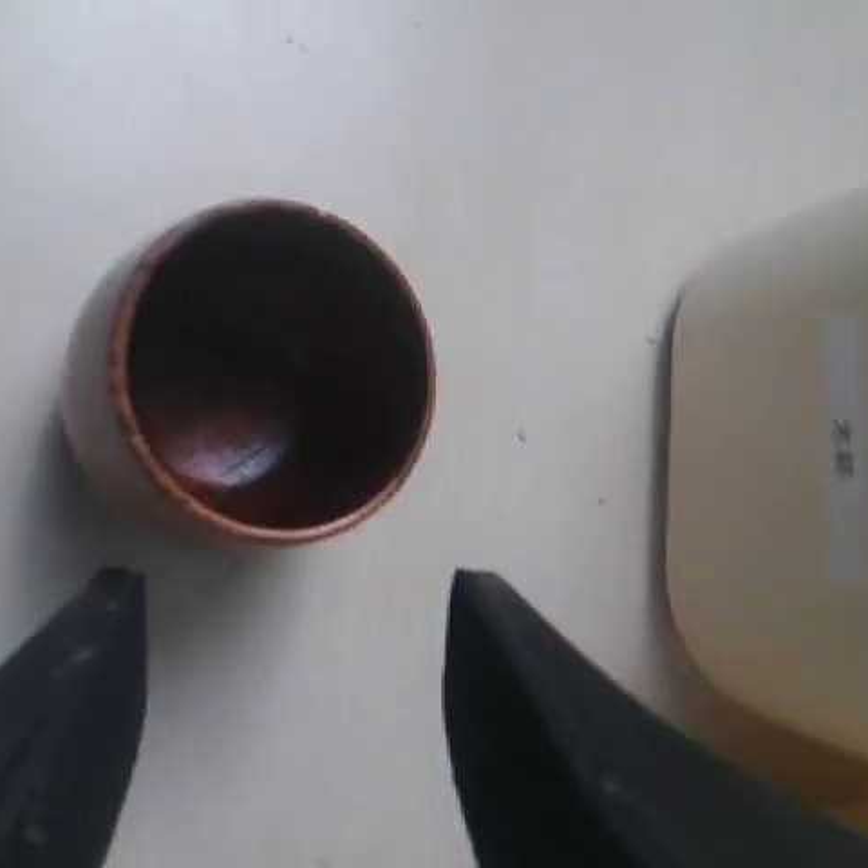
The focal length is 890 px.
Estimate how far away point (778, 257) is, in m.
0.263
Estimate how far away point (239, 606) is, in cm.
24.0
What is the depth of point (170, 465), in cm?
22.6
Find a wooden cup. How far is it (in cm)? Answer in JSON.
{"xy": [250, 384], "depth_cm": 23.6}
